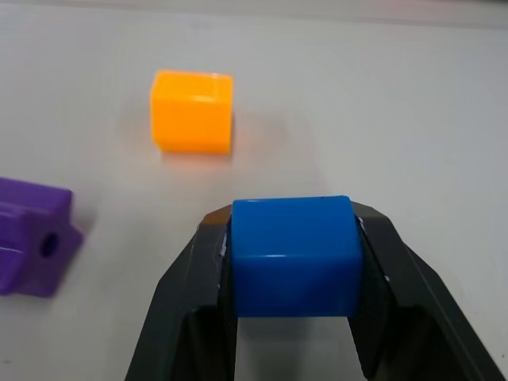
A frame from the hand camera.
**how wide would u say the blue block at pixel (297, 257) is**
29 millimetres

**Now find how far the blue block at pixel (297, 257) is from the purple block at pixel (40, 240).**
73 millimetres

